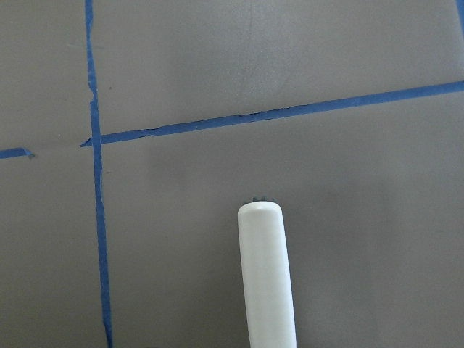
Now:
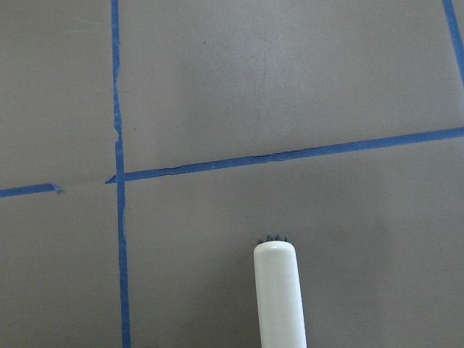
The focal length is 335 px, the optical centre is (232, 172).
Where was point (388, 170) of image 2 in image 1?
[382, 127]
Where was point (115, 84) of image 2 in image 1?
[89, 39]
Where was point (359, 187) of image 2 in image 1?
[350, 146]
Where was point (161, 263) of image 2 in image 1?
[141, 229]
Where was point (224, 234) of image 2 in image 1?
[208, 198]
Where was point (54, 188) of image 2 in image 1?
[26, 153]
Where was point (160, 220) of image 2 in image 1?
[140, 184]
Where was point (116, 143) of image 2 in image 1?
[91, 103]
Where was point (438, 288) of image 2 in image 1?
[432, 250]
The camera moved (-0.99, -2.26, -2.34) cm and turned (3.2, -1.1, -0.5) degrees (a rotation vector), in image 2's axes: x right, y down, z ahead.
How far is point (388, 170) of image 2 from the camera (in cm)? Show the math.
In image 1: (382, 127)
Lens distortion: small
With the camera's turn undone = (382, 127) rotated by (-3.2, 1.1, 0.5) degrees = (389, 147)
Shift in y = 147 − 170 = -23 px
Pixels from centre = 147 − 172 = -25 px
Depth = (focal length × move down − pixels from centre × move ahead) / shift = (335 × (-2.26) − (-25) × (-2.34)) / (-23) = (-757.1 − 58.5) / (-23) = -815.6 / (-23) = 35.5 cm
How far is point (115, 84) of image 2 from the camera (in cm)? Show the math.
In image 1: (89, 39)
Lens distortion: small
With the camera's turn undone = (89, 39) rotated by (-3.2, 1.1, 0.5) degrees = (100, 60)
Shift in y = 60 − 84 = -24 px
Pixels from centre = 60 − 172 = -112 px
Depth = (focal length × move down − pixels from centre × move ahead) / shift = (335 × (-2.26) − (-112) × (-2.34)) / (-24) = (-757.1 − 262.08) / (-24) = -1019.18 / (-24) = 42.5 cm
